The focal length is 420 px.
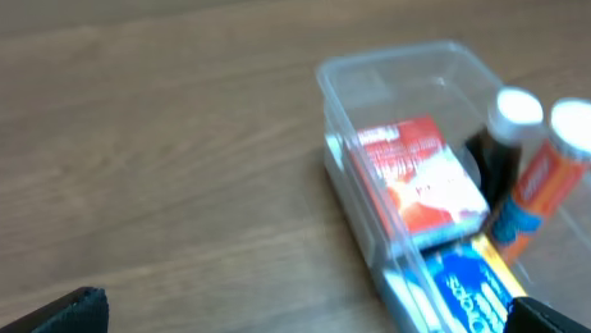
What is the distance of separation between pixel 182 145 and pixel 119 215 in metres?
0.09

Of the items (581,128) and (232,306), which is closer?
(581,128)

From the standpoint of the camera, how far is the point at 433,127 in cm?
30.5

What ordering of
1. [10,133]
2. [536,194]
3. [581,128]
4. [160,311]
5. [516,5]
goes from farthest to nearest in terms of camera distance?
[516,5], [10,133], [160,311], [536,194], [581,128]

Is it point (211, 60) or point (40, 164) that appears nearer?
point (40, 164)

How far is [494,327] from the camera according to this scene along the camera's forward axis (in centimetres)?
24.8

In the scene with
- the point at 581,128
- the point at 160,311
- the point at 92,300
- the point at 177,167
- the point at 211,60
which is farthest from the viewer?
the point at 211,60

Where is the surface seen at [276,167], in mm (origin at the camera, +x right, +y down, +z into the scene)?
(-17, 1, 382)

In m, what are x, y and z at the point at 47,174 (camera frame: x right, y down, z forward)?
(-0.221, 0.007, 0.375)

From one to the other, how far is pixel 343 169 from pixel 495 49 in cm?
31.6

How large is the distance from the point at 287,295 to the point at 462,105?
21.0 centimetres

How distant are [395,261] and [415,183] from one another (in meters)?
0.05

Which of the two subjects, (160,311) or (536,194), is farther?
(160,311)

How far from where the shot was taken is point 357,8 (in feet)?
1.88

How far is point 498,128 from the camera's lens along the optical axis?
0.27 m

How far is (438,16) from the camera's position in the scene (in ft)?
1.84

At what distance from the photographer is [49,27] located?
1.728ft

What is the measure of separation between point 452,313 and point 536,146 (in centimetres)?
12.1

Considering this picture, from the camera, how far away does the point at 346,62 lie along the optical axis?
319mm

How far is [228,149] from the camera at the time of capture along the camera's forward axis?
1.299 ft

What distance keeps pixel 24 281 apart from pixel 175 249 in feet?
0.36

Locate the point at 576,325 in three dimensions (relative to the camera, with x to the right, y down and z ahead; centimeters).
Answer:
(5.2, 2.9, 7.5)

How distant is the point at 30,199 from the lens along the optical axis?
14.07 inches
